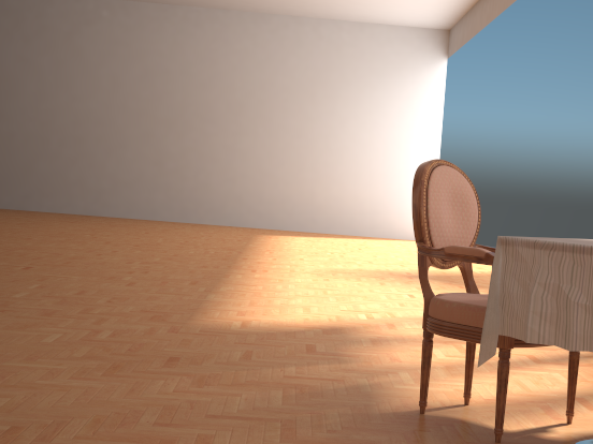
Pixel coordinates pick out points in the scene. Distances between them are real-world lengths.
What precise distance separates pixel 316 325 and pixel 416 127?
12.6 metres

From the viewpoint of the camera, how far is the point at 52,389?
11.3 ft

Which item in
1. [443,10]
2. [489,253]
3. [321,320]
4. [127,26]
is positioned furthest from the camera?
[127,26]

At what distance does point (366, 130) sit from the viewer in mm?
17681

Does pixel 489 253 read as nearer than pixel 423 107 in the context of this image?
Yes

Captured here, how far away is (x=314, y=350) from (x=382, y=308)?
6.56 feet

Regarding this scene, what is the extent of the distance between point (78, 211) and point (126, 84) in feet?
8.18

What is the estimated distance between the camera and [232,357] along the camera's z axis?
14.2 feet

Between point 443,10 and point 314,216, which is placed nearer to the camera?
point 443,10

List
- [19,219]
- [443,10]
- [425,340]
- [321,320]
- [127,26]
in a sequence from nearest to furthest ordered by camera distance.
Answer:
[425,340], [321,320], [19,219], [443,10], [127,26]

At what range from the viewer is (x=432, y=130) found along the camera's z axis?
1769 cm

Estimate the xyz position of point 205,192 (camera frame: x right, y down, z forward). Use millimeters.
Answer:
(-1667, -550, 17710)

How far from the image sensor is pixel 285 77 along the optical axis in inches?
694

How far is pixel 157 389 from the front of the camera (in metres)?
3.56

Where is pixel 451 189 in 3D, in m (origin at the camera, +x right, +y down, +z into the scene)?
(0.58, -0.12, 3.56)

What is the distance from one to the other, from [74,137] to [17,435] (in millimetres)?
15350

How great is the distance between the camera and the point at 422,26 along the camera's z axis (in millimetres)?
17470

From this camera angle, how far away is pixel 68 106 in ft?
57.9

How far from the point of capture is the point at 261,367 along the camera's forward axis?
413cm

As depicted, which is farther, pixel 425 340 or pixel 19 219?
pixel 19 219

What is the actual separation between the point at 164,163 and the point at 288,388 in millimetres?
14268

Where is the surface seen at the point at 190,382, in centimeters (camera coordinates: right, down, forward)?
(-40, 62, 373)

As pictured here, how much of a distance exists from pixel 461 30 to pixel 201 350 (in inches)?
507
